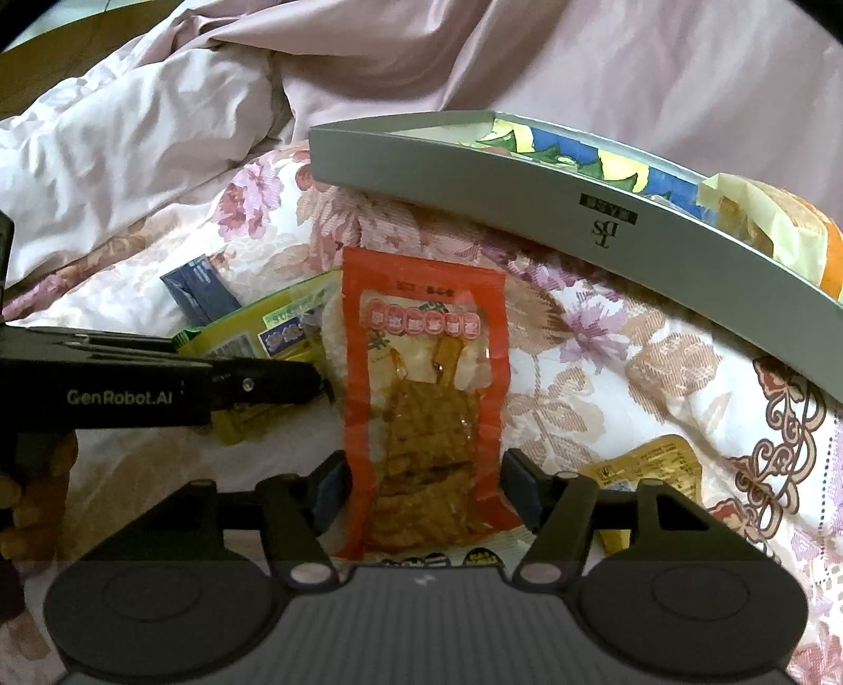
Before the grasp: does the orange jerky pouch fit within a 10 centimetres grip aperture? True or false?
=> true
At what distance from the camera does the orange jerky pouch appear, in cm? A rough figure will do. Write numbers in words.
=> fifteen centimetres
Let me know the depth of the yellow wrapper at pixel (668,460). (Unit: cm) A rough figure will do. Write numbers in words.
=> fifteen centimetres
